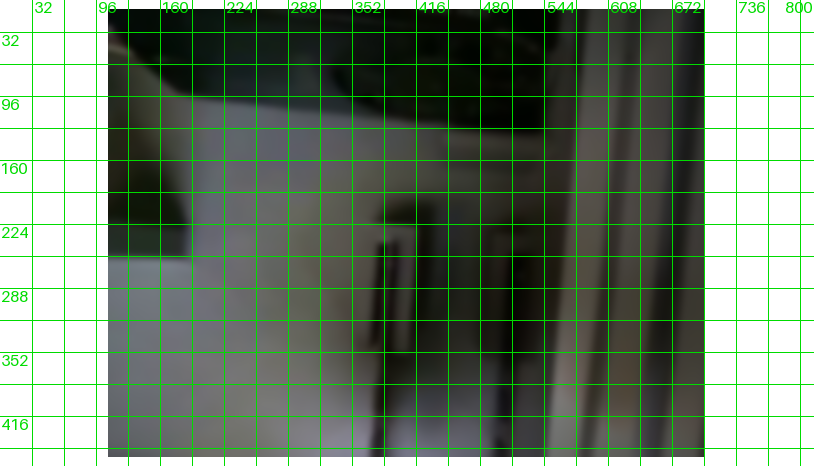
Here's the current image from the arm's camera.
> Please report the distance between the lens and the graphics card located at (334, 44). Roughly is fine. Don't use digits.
five inches
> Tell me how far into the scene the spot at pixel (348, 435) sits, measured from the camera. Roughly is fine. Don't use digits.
eight inches
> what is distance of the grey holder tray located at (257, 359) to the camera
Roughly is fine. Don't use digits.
eight inches
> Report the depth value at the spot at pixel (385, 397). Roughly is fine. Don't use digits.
seven inches
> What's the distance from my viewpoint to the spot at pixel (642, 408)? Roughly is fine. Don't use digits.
eight inches
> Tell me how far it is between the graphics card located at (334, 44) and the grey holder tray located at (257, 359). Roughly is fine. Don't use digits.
four inches
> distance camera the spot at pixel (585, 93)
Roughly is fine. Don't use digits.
eight inches
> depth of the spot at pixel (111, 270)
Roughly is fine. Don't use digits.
eight inches
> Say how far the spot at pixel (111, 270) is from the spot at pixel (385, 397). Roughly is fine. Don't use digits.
four inches
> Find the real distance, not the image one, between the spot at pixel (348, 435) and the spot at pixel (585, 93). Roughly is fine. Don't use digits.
five inches
